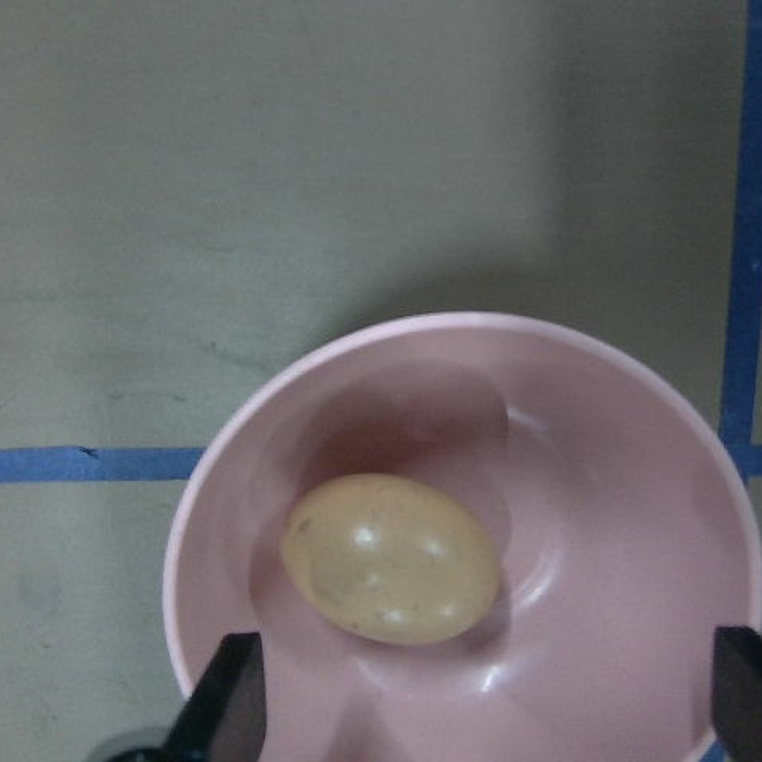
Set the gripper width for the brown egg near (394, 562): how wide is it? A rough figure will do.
about 2 in
